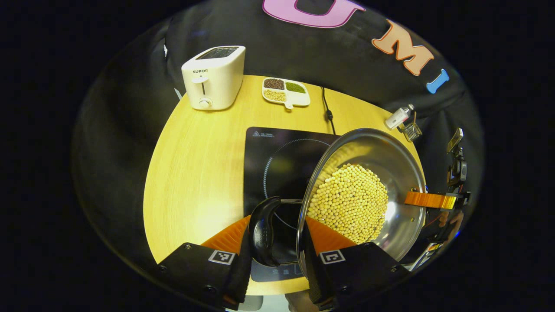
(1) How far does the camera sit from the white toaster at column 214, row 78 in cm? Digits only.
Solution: 17.3
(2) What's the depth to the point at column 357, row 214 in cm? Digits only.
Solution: 20.7
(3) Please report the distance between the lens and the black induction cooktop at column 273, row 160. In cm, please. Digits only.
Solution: 22.2
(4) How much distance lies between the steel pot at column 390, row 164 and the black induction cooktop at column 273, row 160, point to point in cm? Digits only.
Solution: 24.4
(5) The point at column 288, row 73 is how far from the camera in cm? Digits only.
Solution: 40.0
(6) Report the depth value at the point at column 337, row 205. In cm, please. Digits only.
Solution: 21.3
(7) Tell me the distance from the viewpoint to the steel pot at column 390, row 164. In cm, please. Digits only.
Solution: 22.0
